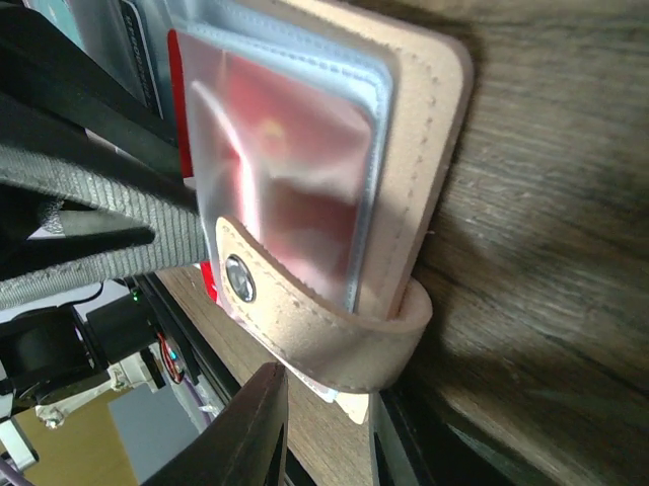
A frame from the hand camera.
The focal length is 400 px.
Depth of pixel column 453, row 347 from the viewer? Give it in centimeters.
approx. 7.3 centimeters

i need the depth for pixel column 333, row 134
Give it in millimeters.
approx. 65 millimeters

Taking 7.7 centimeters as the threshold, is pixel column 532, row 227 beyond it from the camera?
no

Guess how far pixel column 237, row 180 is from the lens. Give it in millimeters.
approx. 91 millimeters

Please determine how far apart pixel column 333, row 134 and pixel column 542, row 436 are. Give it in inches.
approx. 2.4 inches

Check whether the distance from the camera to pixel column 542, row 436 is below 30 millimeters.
no

